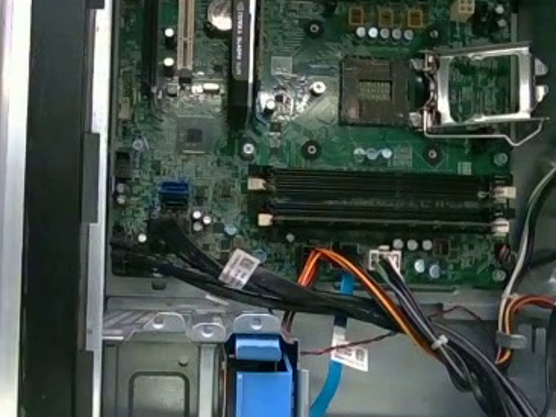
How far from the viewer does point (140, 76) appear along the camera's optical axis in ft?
1.197

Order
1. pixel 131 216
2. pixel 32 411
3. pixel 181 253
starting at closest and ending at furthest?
pixel 32 411
pixel 181 253
pixel 131 216

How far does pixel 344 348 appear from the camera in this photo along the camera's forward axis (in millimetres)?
317

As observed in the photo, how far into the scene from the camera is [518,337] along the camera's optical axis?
344 millimetres

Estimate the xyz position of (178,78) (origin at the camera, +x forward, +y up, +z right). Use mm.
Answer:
(367, 78, -61)

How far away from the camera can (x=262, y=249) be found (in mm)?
361

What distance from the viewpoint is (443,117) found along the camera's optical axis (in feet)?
1.232

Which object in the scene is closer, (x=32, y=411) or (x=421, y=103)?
(x=32, y=411)

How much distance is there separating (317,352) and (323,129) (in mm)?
141

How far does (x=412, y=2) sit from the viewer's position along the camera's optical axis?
39.0 centimetres

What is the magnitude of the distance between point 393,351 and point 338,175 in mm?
118

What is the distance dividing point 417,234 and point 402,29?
127mm

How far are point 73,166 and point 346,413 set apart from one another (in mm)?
254

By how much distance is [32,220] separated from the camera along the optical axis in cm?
19.8

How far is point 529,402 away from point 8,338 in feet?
0.978

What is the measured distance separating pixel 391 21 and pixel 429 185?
0.334 feet

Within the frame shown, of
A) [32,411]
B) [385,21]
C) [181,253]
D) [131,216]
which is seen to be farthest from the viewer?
[385,21]

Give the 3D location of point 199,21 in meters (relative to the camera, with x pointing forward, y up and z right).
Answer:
(0.370, 0.112, -0.048)

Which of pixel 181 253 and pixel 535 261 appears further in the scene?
pixel 535 261

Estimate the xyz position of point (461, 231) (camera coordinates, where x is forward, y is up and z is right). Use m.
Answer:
(0.376, -0.015, 0.111)

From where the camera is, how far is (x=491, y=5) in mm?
395

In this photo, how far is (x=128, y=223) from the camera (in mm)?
355

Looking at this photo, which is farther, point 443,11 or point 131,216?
point 443,11
